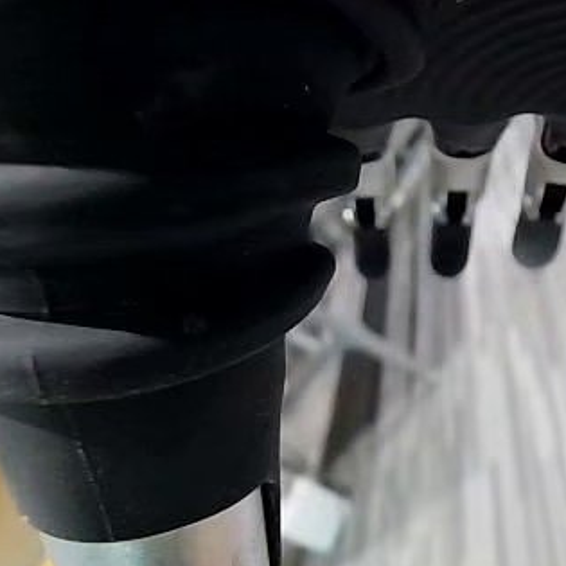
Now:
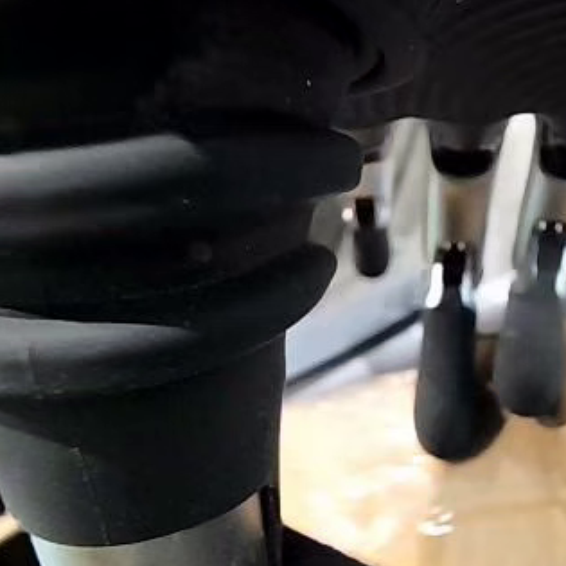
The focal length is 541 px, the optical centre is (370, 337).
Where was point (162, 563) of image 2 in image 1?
moved
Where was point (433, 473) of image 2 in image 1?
out of view
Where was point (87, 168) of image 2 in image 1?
moved
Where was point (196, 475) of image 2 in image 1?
on the gripper
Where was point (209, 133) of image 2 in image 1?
on the gripper
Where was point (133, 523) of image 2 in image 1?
on the gripper
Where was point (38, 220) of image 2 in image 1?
on the gripper
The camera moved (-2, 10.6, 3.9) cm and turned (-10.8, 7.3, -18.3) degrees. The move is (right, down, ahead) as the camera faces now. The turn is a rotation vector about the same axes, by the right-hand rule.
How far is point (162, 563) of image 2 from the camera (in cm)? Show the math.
In image 1: it moved, so can't triangulate
Depth ≈ 6.7 cm
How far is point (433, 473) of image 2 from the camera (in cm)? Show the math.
In image 1: out of view, so can't triangulate
Depth ≈ 12.4 cm
